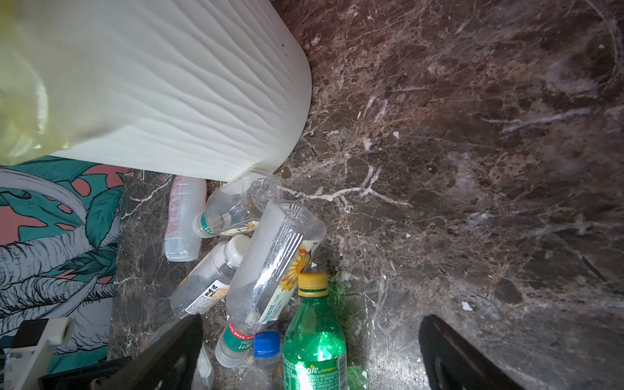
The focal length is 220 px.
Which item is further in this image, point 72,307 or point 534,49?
point 72,307

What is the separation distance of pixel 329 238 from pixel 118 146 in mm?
211

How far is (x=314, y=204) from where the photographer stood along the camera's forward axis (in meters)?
0.274

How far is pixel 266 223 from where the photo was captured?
22.5 centimetres

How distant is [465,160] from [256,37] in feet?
0.706

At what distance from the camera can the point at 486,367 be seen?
0.215ft

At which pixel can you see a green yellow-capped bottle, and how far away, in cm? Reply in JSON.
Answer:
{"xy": [314, 337], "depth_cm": 20.1}

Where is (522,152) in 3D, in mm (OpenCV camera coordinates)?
(170, -35, 174)

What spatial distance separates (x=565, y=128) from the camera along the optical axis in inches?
6.37

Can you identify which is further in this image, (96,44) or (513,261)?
(513,261)

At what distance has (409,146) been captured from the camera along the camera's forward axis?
220mm

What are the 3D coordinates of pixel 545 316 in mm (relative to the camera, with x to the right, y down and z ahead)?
(171, 77, 157)

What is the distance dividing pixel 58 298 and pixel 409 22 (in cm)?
86.8

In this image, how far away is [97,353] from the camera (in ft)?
1.862

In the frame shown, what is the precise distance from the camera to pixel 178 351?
79mm

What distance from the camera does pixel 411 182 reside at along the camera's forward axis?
0.215 m

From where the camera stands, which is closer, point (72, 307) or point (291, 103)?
point (291, 103)

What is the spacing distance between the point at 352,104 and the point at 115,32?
21.1 centimetres
